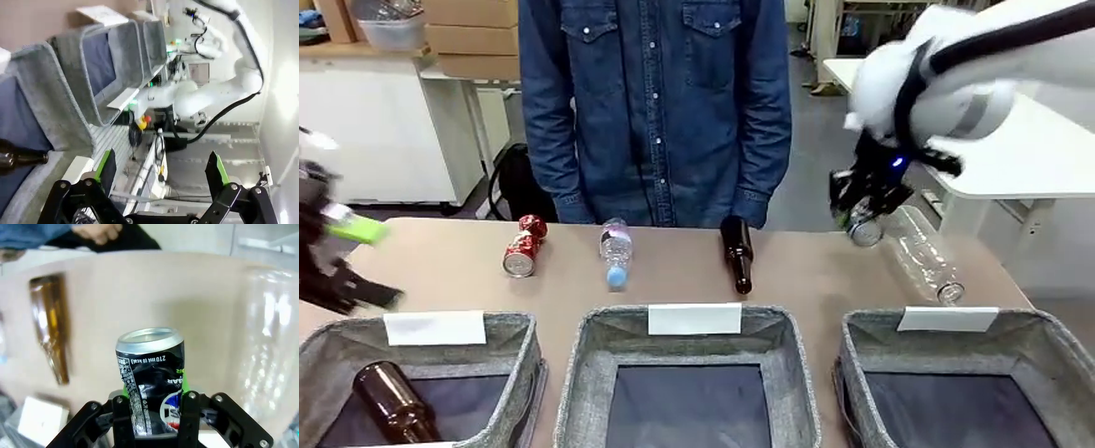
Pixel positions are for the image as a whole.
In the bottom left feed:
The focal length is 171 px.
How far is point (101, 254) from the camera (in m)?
0.223
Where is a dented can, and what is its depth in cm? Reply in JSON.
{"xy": [152, 373], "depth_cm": 10.5}
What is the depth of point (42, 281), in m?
0.207
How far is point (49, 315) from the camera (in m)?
0.226
